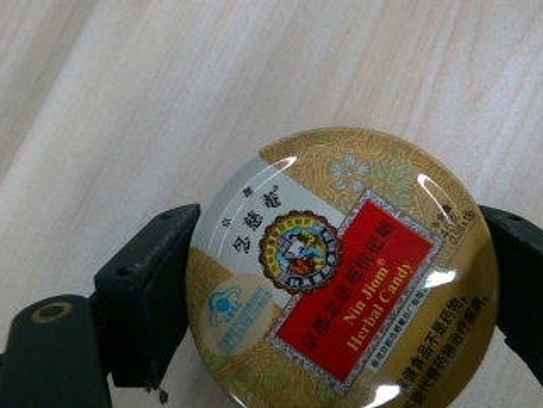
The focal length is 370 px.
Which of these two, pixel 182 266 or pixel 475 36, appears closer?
pixel 182 266

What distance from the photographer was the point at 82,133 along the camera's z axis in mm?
116

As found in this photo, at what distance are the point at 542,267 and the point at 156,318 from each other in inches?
2.99

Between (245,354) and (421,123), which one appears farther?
(421,123)

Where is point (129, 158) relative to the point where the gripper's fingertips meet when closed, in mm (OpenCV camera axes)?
(-61, -21, 2)

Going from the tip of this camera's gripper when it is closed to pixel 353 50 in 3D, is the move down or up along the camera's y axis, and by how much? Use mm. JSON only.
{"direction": "up", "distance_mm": 55}

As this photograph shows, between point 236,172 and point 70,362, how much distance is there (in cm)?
4.5

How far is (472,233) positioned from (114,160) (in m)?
0.10

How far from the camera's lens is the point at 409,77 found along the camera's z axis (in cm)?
11.0

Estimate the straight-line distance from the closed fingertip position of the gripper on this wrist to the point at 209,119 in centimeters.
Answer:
5.0

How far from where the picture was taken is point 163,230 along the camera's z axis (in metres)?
0.08

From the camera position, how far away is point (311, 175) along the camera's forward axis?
0.08 m

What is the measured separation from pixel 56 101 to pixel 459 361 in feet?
0.42

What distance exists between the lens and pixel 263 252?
0.255 feet

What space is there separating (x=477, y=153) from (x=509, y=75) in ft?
0.09

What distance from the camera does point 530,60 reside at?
0.11 meters

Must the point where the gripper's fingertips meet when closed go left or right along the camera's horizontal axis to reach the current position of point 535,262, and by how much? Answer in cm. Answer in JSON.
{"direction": "right", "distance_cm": 3.4}

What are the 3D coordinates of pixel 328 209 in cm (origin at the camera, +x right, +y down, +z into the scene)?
(1.2, 0.1, 7.6)

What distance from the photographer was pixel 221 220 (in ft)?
0.27

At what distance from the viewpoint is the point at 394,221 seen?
7.5cm

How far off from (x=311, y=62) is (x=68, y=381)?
0.324ft

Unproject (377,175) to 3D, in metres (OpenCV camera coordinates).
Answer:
(0.022, -0.006, 0.076)

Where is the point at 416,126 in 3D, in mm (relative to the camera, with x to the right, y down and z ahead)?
(44, -23, 108)

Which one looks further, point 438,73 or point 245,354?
point 438,73

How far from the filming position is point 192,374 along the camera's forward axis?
0.351ft
